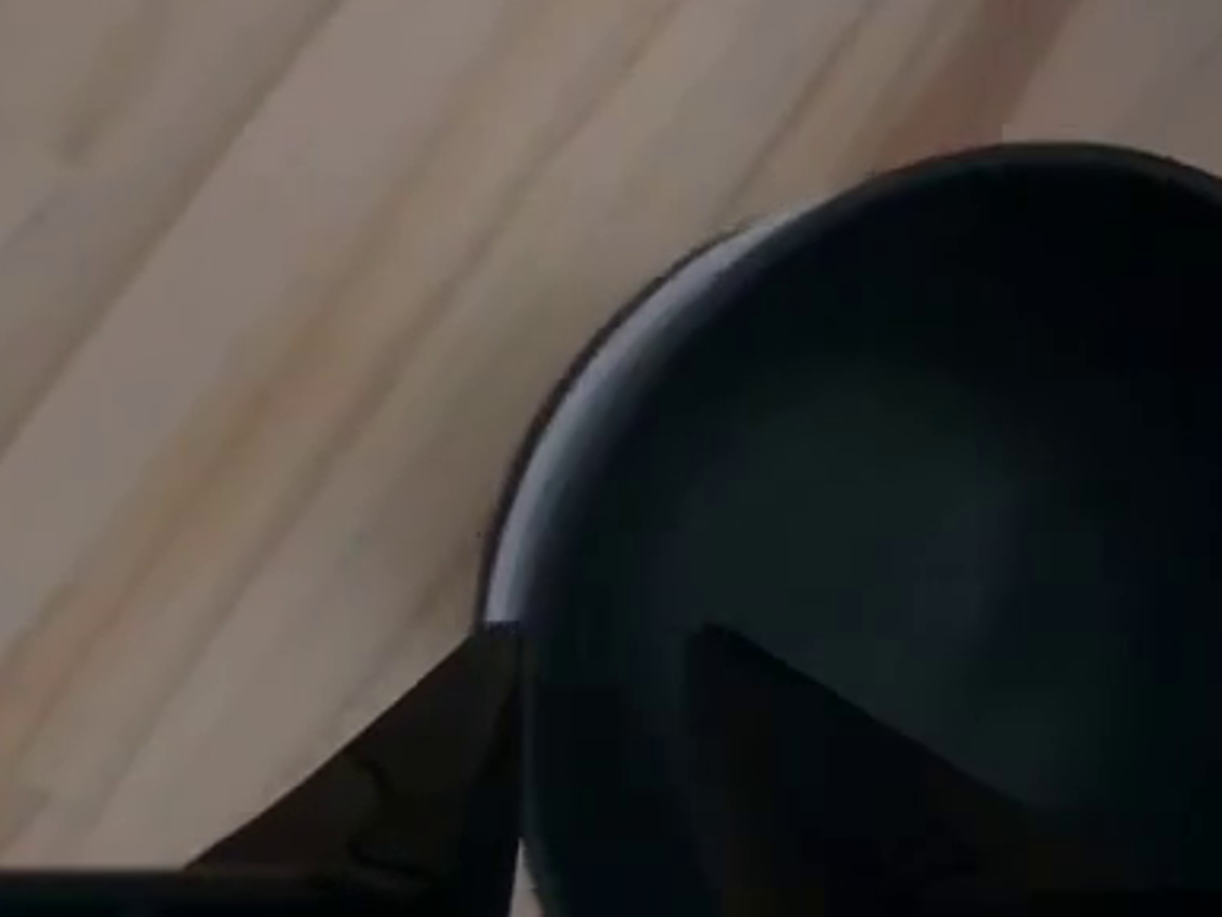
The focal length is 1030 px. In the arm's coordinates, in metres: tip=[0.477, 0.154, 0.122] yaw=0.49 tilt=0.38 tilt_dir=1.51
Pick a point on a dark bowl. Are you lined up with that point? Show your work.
Dark bowl: at (988, 440)
Where the gripper would land: (456, 574)
Error right in the picture ≈ 0.092 m
Error up in the picture ≈ 0.029 m
Picture right, in the arm's axes = (cos(yaw), sin(yaw)) = (cos(0.49), sin(0.49)) = (0.882, 0.471)
Picture up, in the arm's axes = (-sin(yaw), cos(yaw)) = (-0.471, 0.882)
Move = error right · picture right + error up · picture up = 0.092 · (0.882, 0.471) + 0.029 · (-0.471, 0.882) = (0.067, 0.069) m
Target = tip + move = (0.477, 0.154) + (0.067, 0.069) = (0.544, 0.223) m
Length of the move = √(0.067² + 0.069²) = 0.096 m
Lined up (within 0.02 m)? 0.096 ≥ 0.02, so no
